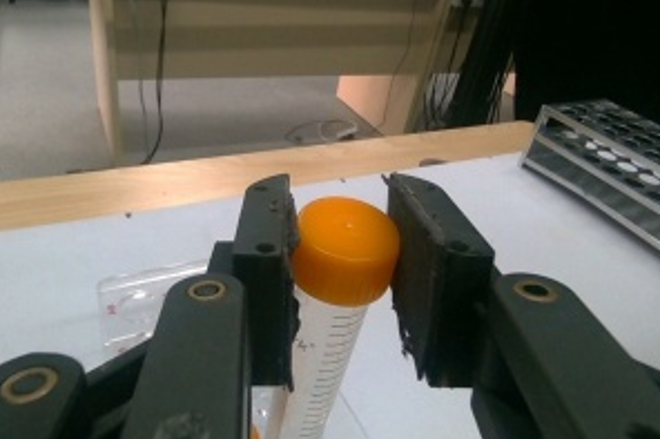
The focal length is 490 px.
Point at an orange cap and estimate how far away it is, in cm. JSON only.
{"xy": [346, 250], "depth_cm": 9.5}
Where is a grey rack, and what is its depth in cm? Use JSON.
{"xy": [649, 174], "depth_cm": 44.6}
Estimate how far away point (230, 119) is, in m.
2.07
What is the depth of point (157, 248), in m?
0.35
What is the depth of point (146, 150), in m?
1.73
